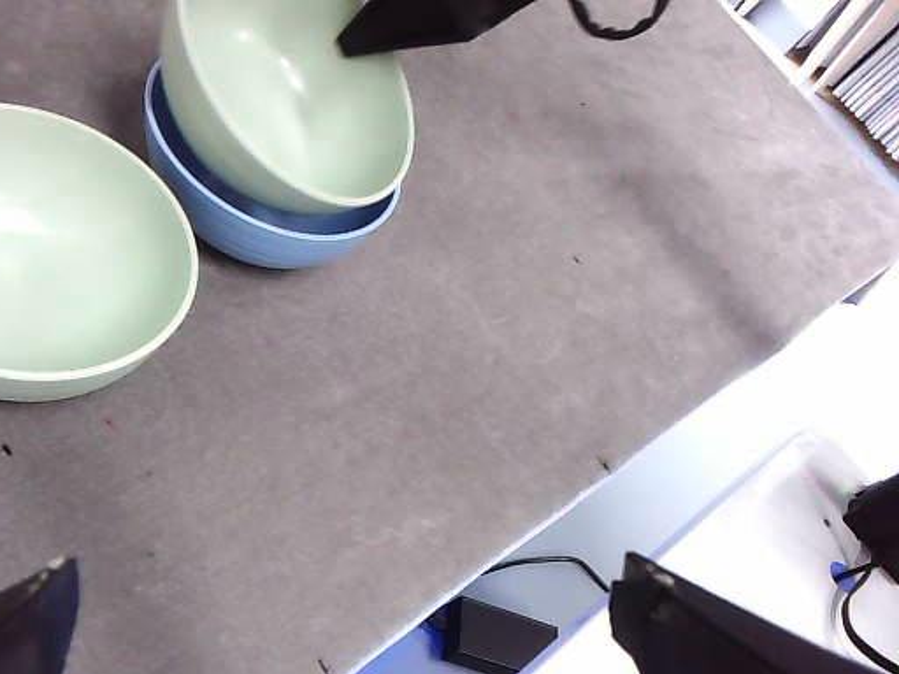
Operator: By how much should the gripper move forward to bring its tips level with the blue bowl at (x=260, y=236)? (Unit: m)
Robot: 0.282 meters.
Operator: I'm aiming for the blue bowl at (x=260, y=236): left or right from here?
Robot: Left.
